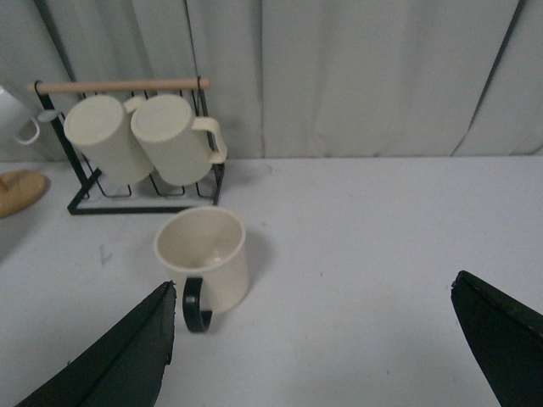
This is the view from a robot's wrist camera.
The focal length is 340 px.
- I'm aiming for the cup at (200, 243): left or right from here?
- The cup at (200, 243)? left.
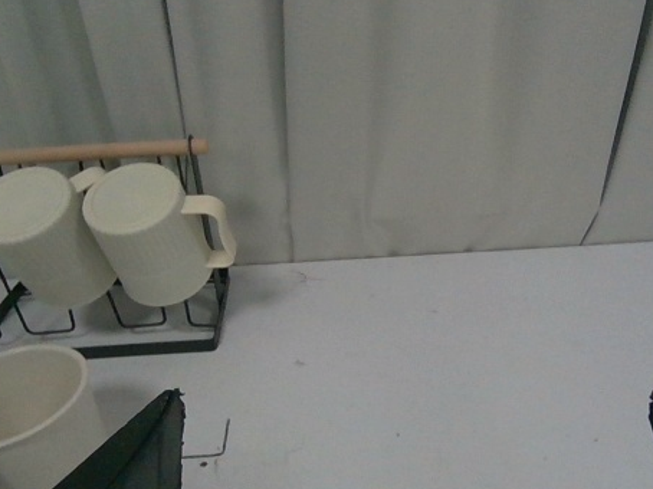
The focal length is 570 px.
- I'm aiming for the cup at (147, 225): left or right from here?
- The cup at (147, 225)? left.
